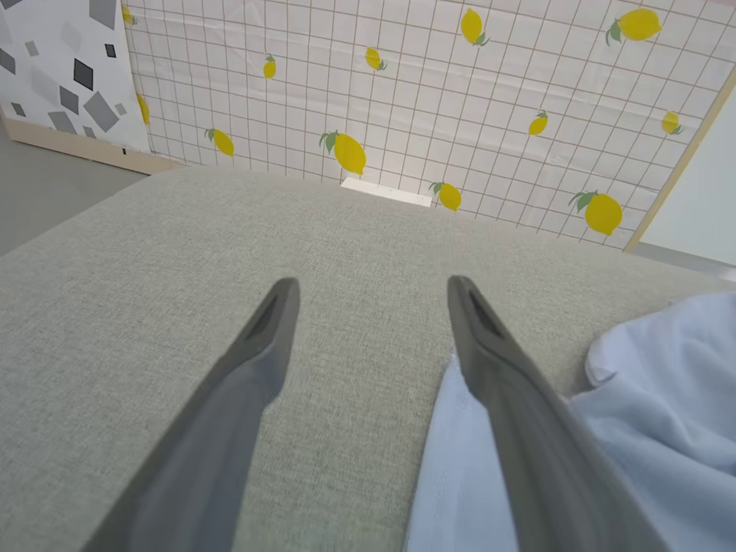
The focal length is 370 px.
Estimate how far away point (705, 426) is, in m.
0.20
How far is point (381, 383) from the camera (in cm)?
19.9
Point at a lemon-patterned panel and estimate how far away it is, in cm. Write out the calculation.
Position in the image: (443, 100)
Opposite edges: (150, 124), (701, 124)
Size in pixels = 701 − 150 = 551 px
Real size ≈ 124.7 cm
Depth = focal length × real size / size in pixels = 370 × 124.7 / 551 = 83.7 cm
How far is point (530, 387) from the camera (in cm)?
7.0
